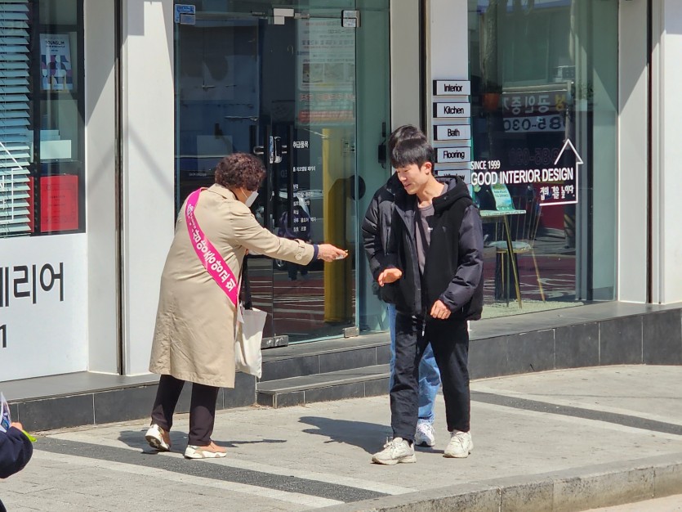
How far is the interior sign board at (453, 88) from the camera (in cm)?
1833.1
